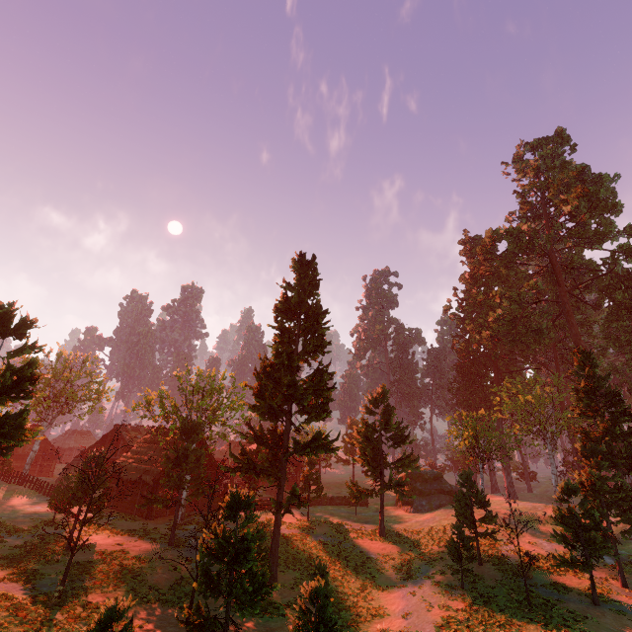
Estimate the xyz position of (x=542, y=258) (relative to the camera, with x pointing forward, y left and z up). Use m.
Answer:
(51.72, -37.09, 9.45)

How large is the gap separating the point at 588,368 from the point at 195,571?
3372 centimetres

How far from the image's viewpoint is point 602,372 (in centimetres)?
4647

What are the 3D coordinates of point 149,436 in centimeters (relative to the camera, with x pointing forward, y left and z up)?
(3694, 1945, -1414)

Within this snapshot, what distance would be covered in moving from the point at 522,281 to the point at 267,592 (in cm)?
5714

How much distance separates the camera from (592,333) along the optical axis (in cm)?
4800

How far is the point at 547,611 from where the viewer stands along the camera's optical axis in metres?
16.5

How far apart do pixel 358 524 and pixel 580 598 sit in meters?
19.0

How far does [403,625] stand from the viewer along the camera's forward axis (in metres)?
17.0

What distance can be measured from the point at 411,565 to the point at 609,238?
4518 cm

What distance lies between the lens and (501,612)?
1688 cm

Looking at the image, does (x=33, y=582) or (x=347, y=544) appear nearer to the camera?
(x=33, y=582)

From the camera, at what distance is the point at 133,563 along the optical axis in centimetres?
1952

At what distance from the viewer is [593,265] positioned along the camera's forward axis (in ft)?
136

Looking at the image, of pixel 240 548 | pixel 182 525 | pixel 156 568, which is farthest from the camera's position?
pixel 182 525

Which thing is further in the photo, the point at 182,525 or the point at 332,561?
the point at 182,525

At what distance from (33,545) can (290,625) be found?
16796mm

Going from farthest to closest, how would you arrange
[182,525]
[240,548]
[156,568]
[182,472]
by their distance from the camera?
[182,525]
[182,472]
[156,568]
[240,548]

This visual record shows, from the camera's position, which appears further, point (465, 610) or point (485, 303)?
point (485, 303)

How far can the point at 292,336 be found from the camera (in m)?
26.4

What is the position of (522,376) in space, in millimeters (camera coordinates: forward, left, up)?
(56062, -36703, -10775)

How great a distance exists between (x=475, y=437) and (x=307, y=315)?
25.2 metres

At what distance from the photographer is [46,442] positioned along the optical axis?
178 ft
